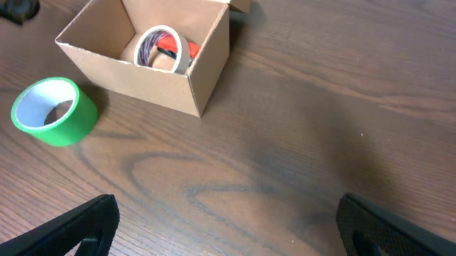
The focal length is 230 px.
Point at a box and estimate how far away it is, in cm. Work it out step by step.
Position in the image: (97, 40)
Edge pixels: (78, 14), (226, 59)
Apparent span = √((226 - 78)² + (59 - 14)²) = 155 px
Actual span ≈ 21.6 cm
Distance = focal length · actual span / apparent span = 230 · 21.6 / 155 = 32.1 cm
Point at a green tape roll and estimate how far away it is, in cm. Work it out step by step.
Position in the image: (55, 89)
Edge pixels: (28, 87), (79, 140)
Apparent span = √((79 - 28)² + (140 - 87)²) = 74 px
Actual span ≈ 10.1 cm
Distance = focal length · actual span / apparent span = 230 · 10.1 / 74 = 31.4 cm
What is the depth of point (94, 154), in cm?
32.9
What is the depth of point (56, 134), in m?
0.311
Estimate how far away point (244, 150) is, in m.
0.324
